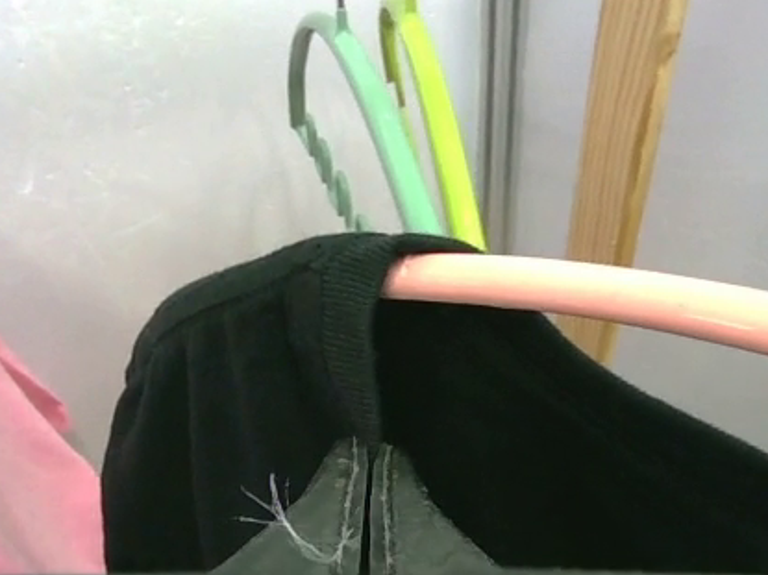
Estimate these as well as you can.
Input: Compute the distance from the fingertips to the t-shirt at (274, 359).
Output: 3.1 centimetres
